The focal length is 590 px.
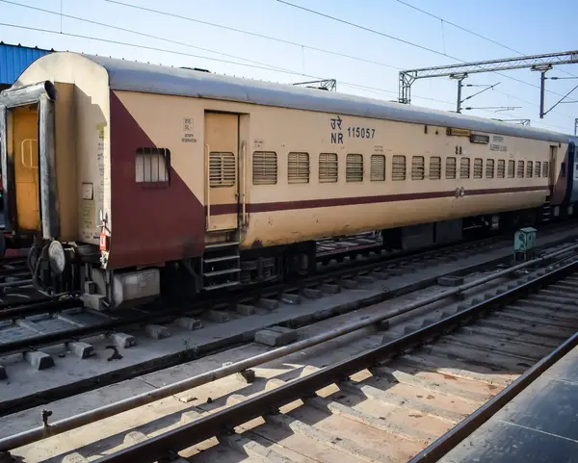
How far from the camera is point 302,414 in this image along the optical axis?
18.0 feet

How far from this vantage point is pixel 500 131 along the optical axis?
17234 millimetres

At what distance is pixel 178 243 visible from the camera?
8398mm

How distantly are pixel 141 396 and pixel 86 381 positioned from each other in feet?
6.20

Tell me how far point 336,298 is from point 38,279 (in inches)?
195

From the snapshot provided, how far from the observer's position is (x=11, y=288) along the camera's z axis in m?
11.1

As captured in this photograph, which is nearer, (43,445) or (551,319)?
(43,445)

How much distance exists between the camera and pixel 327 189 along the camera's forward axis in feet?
35.7

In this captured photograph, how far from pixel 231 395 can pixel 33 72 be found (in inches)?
236

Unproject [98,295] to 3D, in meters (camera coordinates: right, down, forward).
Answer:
(-2.70, 0.90, 8.31)

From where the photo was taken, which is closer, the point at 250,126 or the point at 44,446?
the point at 44,446

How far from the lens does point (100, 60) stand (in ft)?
25.4

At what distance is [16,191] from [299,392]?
18.6 feet

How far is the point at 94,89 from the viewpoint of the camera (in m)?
7.71

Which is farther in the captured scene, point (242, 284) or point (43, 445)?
point (242, 284)

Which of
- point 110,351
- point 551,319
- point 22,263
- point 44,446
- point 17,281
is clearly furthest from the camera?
point 22,263

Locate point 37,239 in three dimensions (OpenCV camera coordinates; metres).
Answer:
(-3.77, 0.12, 8.78)

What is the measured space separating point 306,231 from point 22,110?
5063 millimetres

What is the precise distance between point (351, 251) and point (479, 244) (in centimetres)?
520

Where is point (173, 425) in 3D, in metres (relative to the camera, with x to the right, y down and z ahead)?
(-1.03, 1.74, 5.25)

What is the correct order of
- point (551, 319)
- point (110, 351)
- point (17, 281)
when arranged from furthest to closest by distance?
point (17, 281) → point (551, 319) → point (110, 351)

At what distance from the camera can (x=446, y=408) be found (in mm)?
5730

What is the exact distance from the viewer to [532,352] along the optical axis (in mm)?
7434
